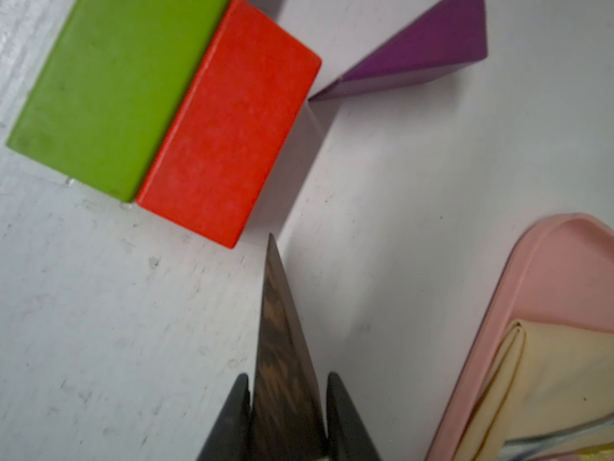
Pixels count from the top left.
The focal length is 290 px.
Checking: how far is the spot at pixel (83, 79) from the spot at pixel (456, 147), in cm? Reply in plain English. Around 14.7 cm.
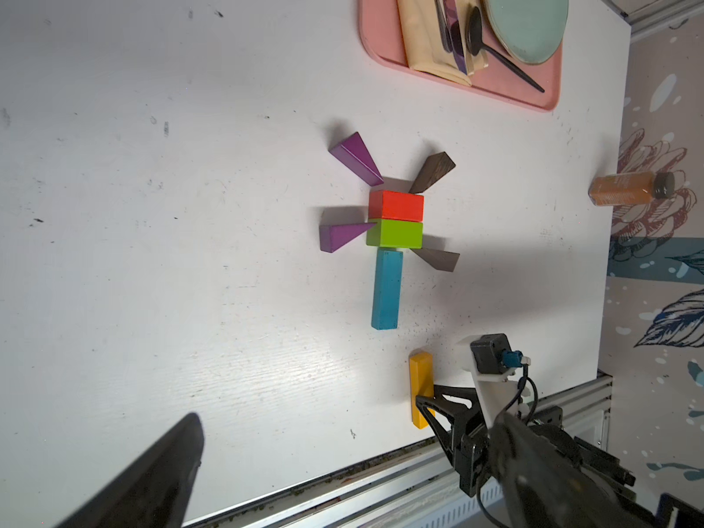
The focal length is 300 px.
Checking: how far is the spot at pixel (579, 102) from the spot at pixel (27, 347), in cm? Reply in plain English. Around 81.6 cm.
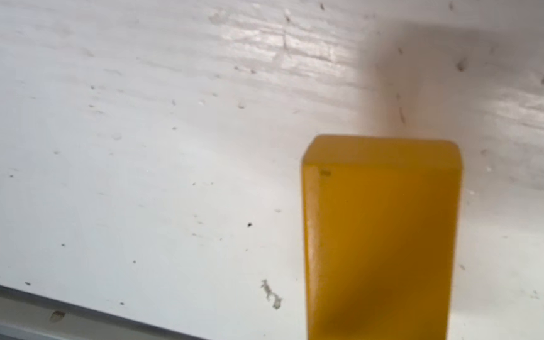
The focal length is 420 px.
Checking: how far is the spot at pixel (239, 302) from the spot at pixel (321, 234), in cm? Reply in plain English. Around 9.4 cm.
